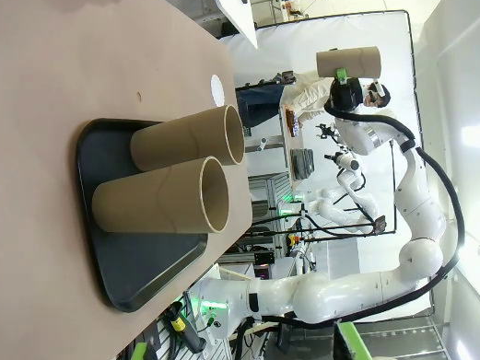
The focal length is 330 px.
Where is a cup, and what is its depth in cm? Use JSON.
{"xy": [212, 133], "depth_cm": 42.3}
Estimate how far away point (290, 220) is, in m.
2.684
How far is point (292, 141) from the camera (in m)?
2.343
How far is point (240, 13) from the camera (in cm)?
129.9
